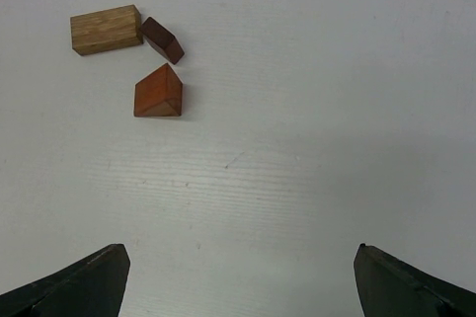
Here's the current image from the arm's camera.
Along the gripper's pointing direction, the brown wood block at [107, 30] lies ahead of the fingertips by 0.239 meters.
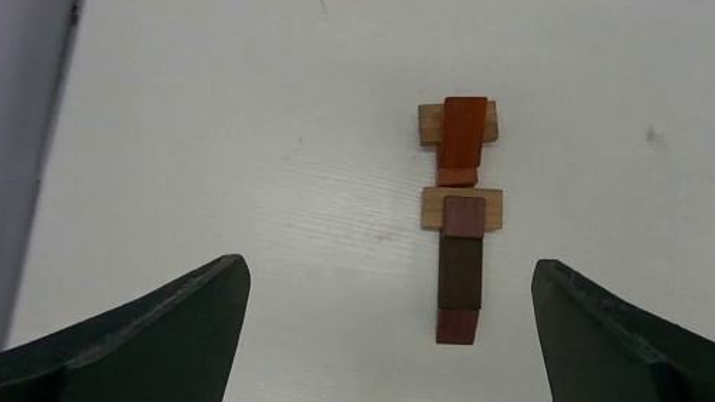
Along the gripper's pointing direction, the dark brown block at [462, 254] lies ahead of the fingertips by 0.154 meters.
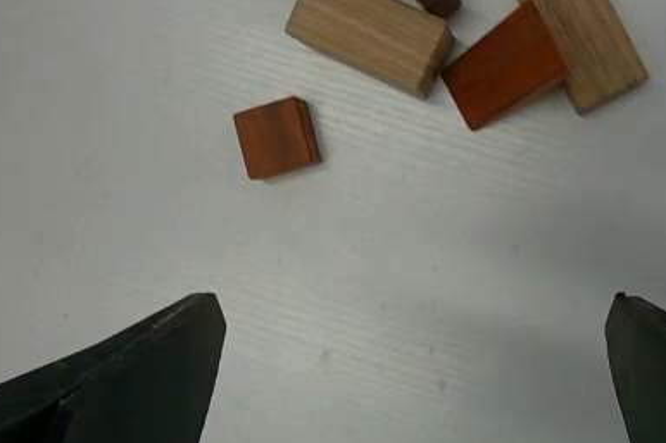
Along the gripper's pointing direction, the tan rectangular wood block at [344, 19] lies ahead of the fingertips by 0.148 meters.
